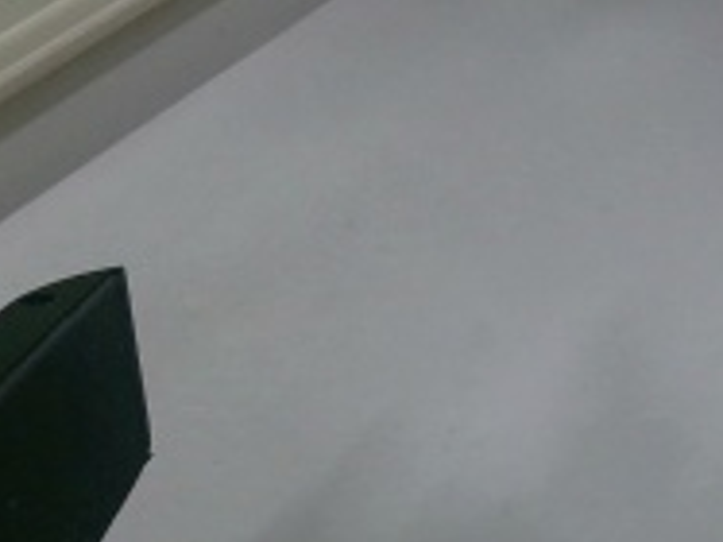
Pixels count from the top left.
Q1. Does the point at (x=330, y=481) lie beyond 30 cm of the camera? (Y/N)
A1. N

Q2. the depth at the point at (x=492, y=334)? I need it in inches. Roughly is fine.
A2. 6

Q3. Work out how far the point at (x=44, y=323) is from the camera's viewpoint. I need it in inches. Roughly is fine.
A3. 3

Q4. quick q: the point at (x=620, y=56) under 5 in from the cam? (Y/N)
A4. N

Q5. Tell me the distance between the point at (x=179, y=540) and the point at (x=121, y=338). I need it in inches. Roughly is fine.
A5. 2

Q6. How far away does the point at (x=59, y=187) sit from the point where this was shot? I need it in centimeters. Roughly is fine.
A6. 18

